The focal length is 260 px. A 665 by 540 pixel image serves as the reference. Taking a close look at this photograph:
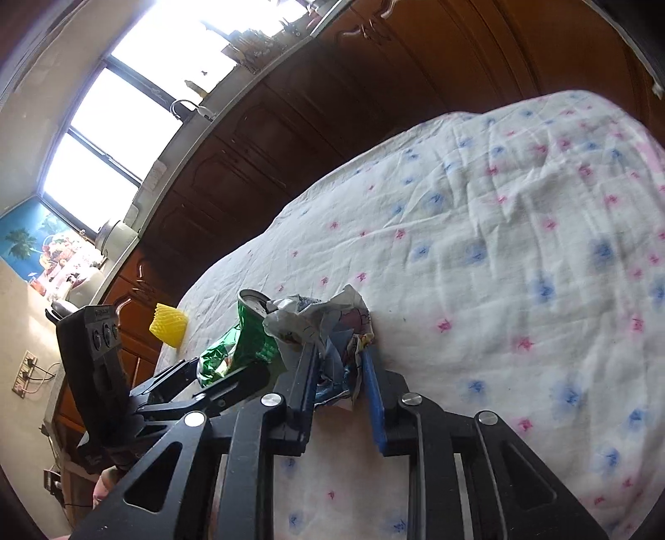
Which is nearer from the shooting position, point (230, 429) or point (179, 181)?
point (230, 429)

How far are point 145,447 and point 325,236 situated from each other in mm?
216

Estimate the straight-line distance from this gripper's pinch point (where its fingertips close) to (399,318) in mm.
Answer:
38

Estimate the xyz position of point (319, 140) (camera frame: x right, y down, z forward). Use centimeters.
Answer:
(-9.0, -74.8, 117.5)

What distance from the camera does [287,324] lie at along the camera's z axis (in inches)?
5.01

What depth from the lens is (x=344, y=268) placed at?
0.19 metres

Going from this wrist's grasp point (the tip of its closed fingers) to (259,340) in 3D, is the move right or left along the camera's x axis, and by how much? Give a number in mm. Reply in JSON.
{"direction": "left", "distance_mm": 53}

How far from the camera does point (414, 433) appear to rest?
0.07 meters

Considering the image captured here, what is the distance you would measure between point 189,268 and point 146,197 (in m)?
0.74

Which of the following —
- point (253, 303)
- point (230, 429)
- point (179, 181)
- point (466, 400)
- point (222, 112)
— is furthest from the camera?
point (179, 181)

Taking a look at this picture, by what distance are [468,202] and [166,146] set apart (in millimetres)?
1898

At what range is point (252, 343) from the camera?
0.16 m

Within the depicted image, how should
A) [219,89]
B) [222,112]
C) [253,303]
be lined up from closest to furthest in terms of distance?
[253,303] < [222,112] < [219,89]

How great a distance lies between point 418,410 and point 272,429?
48 mm

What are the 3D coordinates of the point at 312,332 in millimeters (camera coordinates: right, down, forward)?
(-12, 24, 124)

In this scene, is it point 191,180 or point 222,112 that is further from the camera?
point 191,180

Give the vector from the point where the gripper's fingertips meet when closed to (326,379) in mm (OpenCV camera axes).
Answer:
(-6, 10, -9)

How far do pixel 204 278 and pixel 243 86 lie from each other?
1454mm

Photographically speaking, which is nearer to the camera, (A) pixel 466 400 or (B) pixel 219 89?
(A) pixel 466 400

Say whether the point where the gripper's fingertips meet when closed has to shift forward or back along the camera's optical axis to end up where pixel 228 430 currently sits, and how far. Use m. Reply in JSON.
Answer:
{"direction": "back", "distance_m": 0.060}

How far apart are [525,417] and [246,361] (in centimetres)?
16.2

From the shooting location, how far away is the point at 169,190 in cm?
104.4

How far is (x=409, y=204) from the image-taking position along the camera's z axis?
17.2 cm

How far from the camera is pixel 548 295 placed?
3.27 inches

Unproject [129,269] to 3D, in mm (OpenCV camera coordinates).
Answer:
(-979, -73, 908)

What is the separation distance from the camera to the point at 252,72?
3.705 feet

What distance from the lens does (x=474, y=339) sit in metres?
0.10
